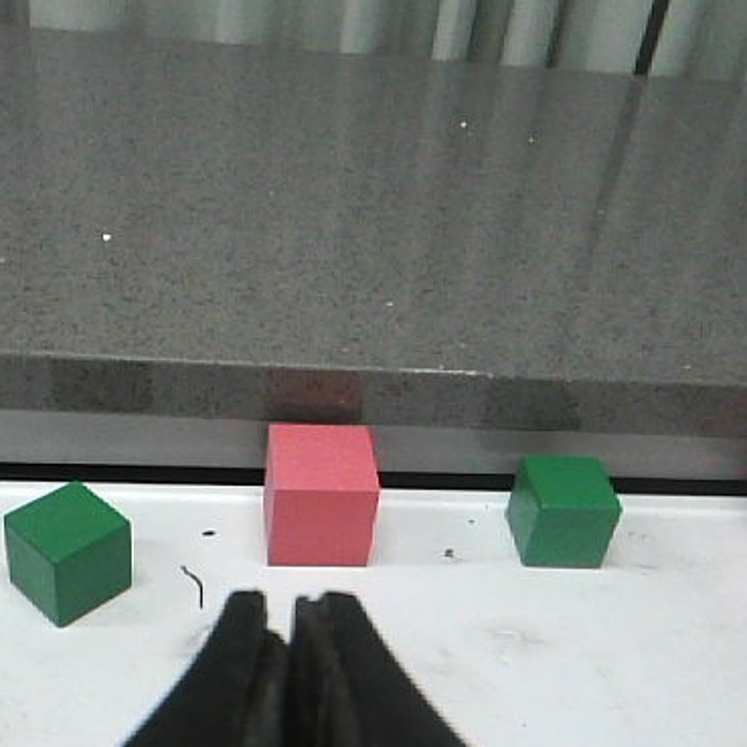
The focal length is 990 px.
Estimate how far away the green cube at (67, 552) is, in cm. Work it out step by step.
True span ~ 7.1 cm
Opposite edges: (13, 580), (127, 523)
Span in pixels = sqrt((127 - 13)**2 + (580 - 523)**2) = 127 px
Depth = focal length * true span / span in pixels = 990 * 7.1 / 127 = 55.3 cm
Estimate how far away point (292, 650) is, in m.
0.13
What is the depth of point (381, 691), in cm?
9.5
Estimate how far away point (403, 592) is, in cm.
57.2
